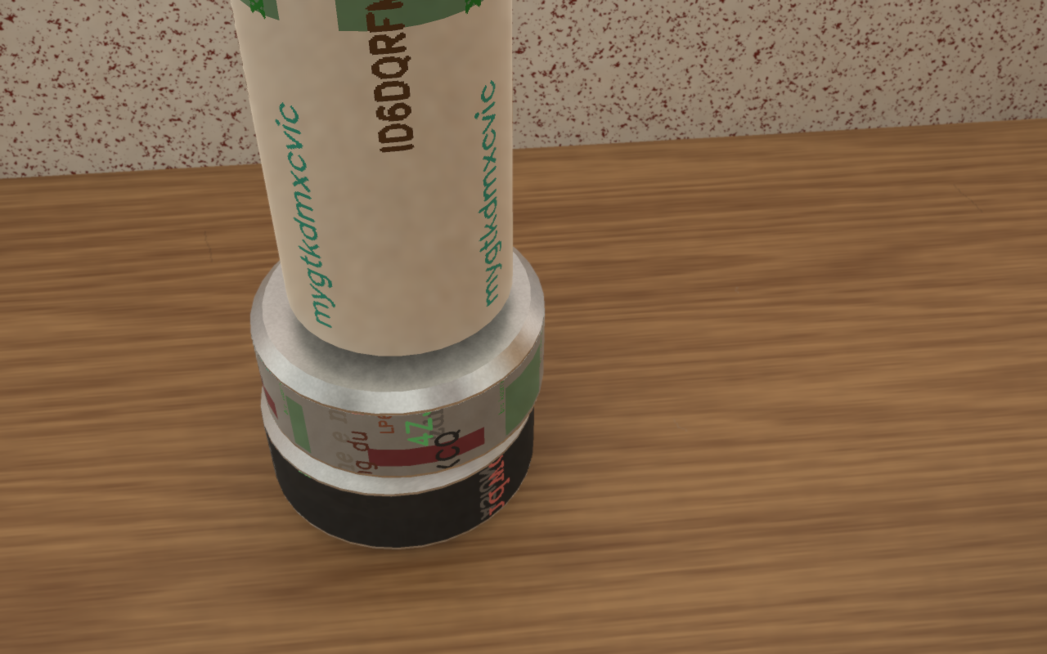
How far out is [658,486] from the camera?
35.9 cm

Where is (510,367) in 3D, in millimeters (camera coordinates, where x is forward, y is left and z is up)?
(304, 4, -11)

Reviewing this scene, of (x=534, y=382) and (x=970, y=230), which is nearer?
(x=534, y=382)

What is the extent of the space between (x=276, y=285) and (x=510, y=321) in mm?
70

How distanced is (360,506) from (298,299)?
0.218 ft

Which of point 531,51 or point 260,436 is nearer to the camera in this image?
point 260,436

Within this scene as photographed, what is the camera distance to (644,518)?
349 millimetres

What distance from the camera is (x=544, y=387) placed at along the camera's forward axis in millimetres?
390

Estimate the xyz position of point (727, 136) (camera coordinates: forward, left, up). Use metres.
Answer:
(0.502, -0.092, 0.086)

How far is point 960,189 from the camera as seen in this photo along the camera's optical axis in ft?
1.56

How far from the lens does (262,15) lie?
0.23 metres

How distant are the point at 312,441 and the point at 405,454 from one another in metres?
0.03

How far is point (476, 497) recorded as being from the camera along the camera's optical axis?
332 millimetres

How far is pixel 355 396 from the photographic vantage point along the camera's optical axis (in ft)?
0.96

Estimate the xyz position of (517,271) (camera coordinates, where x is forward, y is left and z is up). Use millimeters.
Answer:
(328, 2, 17)

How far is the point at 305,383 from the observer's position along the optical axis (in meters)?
0.30

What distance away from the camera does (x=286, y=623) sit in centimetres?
32.2

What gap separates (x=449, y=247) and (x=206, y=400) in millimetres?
151

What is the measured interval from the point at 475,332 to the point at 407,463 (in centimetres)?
4.2

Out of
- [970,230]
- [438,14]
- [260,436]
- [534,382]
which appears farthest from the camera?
[970,230]

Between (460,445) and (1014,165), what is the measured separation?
1.022ft

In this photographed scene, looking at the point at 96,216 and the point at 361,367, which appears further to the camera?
the point at 96,216

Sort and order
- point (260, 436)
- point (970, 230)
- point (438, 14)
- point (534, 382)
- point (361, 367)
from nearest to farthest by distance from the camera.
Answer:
point (438, 14) → point (361, 367) → point (534, 382) → point (260, 436) → point (970, 230)
